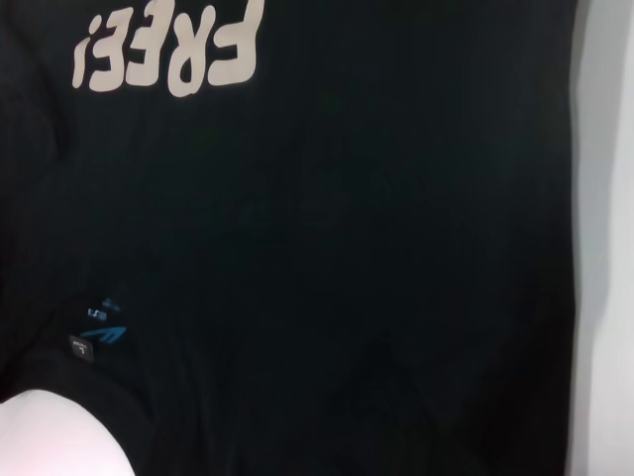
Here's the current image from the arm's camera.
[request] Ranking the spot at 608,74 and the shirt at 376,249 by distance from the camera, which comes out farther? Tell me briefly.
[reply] The shirt at 376,249, it's more distant.
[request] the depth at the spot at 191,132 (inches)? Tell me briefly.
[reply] 12.7 inches.
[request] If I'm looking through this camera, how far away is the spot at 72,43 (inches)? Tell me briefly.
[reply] It's roughly 16.4 inches from the lens.
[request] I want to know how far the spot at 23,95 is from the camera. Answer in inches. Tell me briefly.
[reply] I'd say 17.4 inches.
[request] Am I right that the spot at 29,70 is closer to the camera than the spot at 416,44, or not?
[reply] No.
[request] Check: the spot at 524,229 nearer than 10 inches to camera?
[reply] Yes.
